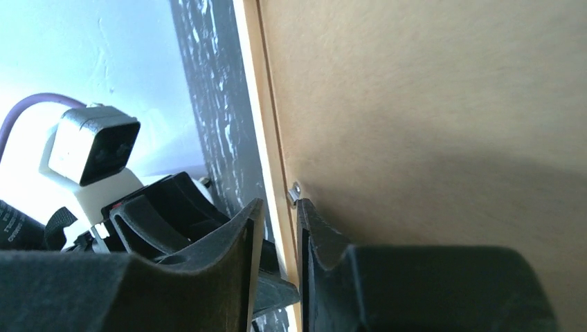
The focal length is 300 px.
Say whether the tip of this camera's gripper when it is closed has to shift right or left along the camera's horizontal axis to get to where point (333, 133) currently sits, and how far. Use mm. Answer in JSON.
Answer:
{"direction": "right", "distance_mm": 24}

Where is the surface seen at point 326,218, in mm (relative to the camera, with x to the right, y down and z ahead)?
(15, 23, 142)

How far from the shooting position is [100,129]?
17.3 cm

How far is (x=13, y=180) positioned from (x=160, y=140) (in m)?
0.241

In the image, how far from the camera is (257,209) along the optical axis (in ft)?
0.430

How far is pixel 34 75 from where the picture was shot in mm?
468

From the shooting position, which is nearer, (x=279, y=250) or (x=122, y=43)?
(x=279, y=250)

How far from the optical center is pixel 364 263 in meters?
0.035

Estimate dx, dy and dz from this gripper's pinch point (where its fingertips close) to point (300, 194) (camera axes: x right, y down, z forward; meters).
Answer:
(0.011, -0.004, 0.011)

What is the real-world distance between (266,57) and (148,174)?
526 mm

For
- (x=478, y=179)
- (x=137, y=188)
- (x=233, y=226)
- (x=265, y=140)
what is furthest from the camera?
(x=137, y=188)

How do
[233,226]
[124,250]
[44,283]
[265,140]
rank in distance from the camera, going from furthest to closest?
1. [124,250]
2. [265,140]
3. [233,226]
4. [44,283]

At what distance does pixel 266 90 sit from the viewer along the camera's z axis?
15.5 cm

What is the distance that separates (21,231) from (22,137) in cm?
41.2

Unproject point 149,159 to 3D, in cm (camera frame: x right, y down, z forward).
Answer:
(-28.2, -1.9, 58.5)

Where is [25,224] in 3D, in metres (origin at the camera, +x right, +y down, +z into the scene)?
(-0.175, 0.036, 0.194)

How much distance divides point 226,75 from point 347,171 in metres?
0.210

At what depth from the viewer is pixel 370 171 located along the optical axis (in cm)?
10.3

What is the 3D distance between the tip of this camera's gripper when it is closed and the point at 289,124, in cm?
4.0

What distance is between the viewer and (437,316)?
0.029 m

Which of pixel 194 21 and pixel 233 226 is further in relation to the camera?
pixel 194 21

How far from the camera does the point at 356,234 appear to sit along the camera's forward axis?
12.2 centimetres

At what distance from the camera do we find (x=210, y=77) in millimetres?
350

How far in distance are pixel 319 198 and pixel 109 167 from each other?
14.8 cm

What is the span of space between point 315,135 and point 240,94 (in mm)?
147

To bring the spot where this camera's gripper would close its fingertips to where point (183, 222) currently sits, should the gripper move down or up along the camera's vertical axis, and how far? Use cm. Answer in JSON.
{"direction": "down", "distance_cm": 2.1}

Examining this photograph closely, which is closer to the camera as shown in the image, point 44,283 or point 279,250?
point 44,283
